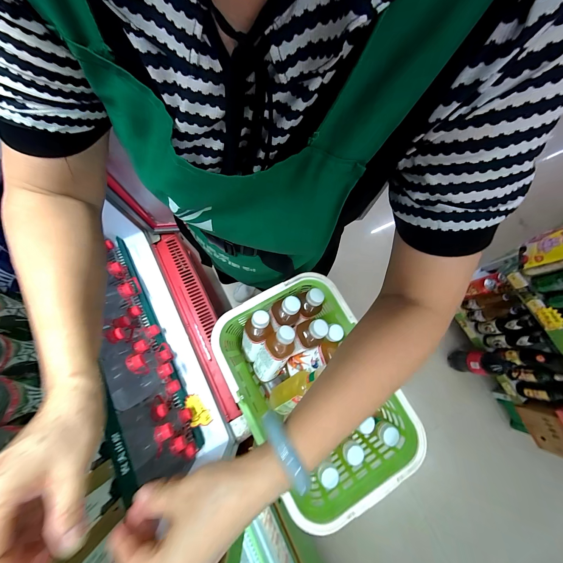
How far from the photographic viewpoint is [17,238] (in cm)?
23.4

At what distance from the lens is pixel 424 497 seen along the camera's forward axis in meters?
1.358

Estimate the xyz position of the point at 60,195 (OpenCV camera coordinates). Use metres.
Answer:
(-0.239, -0.093, 0.256)

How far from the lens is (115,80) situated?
18.0 centimetres

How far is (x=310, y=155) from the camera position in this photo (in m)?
0.190

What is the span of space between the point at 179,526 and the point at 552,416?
1553mm

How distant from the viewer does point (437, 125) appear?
0.154m

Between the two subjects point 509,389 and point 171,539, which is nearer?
point 171,539

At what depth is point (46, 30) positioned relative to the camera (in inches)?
6.55

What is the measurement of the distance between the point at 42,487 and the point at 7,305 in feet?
1.263

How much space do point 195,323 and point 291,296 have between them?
0.532 metres

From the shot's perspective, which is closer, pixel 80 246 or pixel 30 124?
pixel 30 124

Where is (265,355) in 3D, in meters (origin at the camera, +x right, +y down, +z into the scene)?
(-0.038, 0.178, 0.565)

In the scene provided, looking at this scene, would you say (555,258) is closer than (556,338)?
Yes

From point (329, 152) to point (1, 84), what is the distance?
26.5 centimetres

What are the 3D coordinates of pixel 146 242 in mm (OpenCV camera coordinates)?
(-540, -156, 945)

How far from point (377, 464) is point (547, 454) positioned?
1674 millimetres

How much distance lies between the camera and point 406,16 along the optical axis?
4.93 inches

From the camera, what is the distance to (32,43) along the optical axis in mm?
169

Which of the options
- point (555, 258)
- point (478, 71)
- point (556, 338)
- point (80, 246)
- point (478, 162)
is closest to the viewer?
point (478, 71)

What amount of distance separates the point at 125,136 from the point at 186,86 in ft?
0.330

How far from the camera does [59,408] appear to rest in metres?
0.195

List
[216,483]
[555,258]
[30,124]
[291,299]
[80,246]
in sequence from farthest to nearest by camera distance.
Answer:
[555,258] → [291,299] → [80,246] → [30,124] → [216,483]
